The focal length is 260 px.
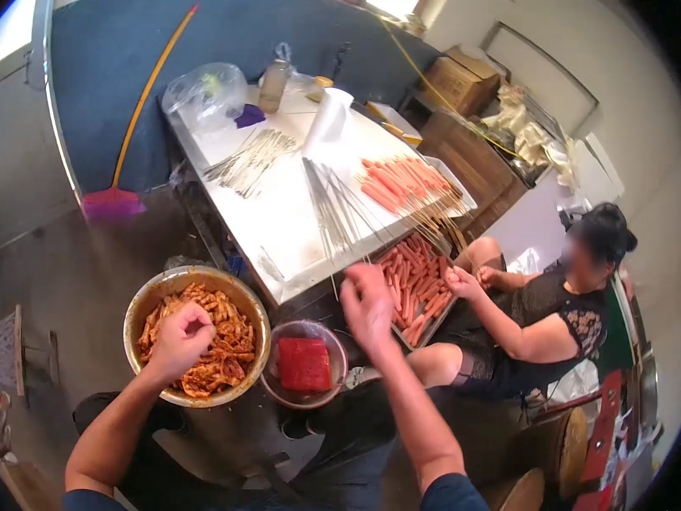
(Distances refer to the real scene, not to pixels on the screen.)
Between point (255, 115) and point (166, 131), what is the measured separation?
1.419 ft

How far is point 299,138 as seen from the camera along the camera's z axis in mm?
703

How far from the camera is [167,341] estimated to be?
26.8 cm

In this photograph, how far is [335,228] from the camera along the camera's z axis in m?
0.57

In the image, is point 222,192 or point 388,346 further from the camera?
point 222,192

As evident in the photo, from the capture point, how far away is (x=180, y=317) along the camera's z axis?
290 mm

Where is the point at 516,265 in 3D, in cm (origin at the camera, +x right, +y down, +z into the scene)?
(95.8, 4.7, 118.4)

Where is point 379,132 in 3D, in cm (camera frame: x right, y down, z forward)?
(15.7, -47.1, 91.8)

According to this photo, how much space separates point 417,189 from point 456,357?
48.6 centimetres

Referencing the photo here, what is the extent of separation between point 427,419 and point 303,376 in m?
0.37

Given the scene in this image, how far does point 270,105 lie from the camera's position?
71.7cm

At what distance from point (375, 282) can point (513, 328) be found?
1.571ft

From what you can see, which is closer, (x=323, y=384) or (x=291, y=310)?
(x=323, y=384)

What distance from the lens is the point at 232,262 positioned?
0.78 metres

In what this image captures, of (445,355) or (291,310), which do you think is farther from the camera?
(291,310)

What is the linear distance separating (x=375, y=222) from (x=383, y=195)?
0.337 ft

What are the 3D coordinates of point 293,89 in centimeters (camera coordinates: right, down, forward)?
(-16.5, -64.2, 84.8)

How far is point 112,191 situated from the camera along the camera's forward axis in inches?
28.42

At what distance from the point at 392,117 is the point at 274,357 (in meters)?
1.40

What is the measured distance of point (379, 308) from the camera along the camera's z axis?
0.38m

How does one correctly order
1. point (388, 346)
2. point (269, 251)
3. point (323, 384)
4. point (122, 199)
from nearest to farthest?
point (388, 346), point (269, 251), point (323, 384), point (122, 199)

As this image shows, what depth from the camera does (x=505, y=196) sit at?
1.22 m

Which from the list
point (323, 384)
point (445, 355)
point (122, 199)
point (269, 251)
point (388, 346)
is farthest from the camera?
point (122, 199)
